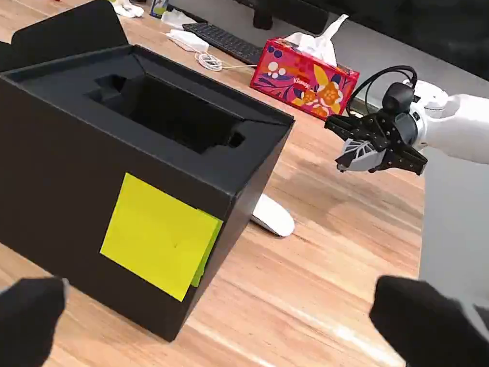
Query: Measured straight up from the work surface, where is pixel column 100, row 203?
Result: roughly 97 millimetres
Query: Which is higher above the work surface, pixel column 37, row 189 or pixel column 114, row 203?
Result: pixel column 114, row 203
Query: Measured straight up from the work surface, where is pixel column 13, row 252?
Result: roughly 0 millimetres
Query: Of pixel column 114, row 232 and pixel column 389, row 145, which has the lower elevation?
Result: pixel column 114, row 232
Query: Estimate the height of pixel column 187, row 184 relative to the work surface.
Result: roughly 147 millimetres
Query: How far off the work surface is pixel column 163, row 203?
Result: roughly 124 millimetres
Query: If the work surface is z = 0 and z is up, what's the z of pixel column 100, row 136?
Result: roughly 150 millimetres
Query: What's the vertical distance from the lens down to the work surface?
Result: roughly 309 millimetres
